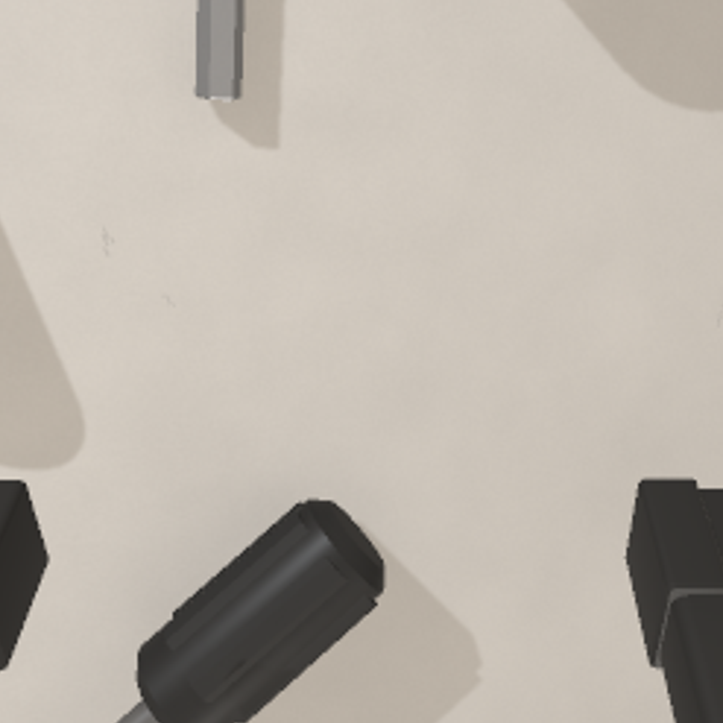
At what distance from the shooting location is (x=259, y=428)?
0.641 feet

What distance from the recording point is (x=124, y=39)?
16.4cm

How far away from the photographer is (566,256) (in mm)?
200

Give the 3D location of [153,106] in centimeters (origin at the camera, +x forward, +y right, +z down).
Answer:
(16.9, -3.6, -4.4)

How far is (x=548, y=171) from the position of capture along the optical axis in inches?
7.57

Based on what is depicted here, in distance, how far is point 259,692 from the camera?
188mm

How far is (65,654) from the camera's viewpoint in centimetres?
20.1

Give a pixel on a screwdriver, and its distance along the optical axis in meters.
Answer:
(226, 654), 0.183 meters

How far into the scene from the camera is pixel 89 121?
0.549 ft

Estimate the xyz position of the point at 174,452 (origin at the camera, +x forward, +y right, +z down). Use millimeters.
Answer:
(193, -35, 17)

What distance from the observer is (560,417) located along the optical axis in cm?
21.3
